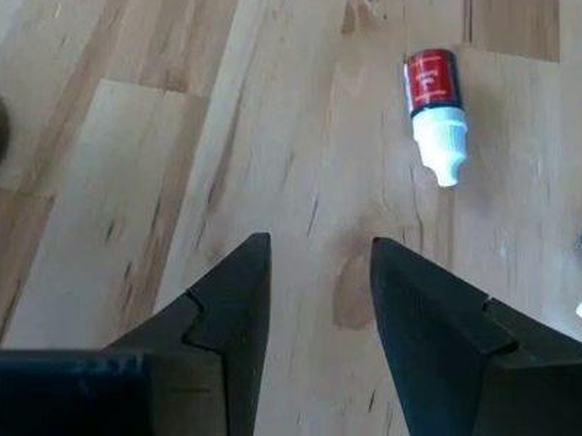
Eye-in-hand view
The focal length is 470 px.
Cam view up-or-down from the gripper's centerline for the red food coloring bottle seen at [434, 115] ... Up
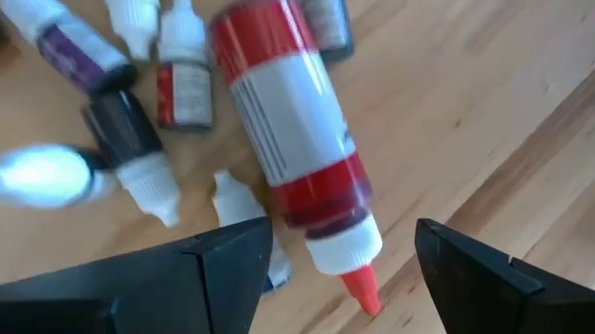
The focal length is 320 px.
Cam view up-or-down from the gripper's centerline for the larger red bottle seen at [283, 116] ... Up
